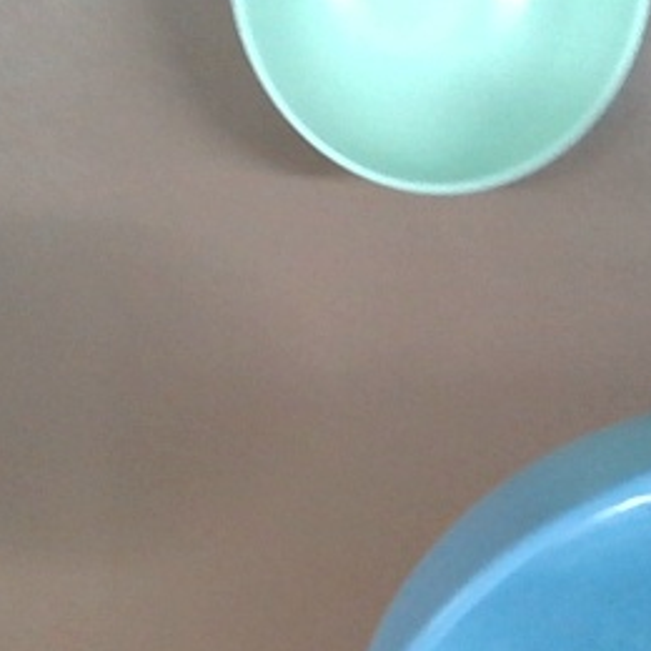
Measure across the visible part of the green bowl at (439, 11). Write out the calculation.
Actual size ≈ 13.3 cm
Edges: (236, 23), (644, 23)
Size in the image = 644 - 236 = 408 px
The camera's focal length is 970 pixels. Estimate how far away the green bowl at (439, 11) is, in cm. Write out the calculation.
Depth = focal length × actual size / size in the image = 970 × 13.3 / 408 = 31.6 cm
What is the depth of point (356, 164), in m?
0.325
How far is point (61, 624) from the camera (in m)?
0.438
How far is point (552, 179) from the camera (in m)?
0.391
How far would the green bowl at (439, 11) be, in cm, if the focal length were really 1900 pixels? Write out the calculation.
Depth = focal length × actual size / size in the image = 1900 × 13.3 / 408 = 61.9 cm
